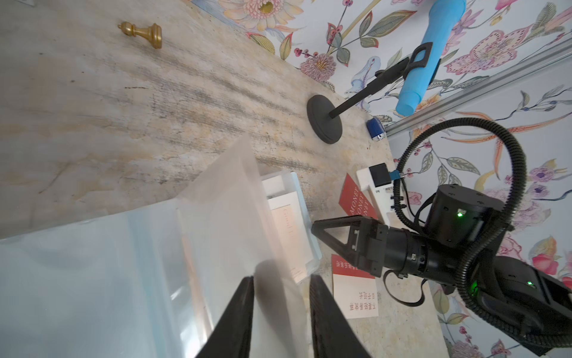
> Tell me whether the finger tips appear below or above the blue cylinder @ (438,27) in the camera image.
below
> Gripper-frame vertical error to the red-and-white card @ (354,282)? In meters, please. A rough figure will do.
0.25 meters down
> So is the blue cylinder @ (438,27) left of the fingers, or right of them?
right
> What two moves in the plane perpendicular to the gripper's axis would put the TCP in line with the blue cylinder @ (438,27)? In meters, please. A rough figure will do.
0.24 meters right, 0.14 meters up
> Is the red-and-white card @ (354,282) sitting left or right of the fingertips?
right
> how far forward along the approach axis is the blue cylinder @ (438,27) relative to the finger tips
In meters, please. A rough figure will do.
0.31 meters
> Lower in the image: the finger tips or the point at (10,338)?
the point at (10,338)
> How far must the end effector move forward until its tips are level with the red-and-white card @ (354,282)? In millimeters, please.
188 millimeters
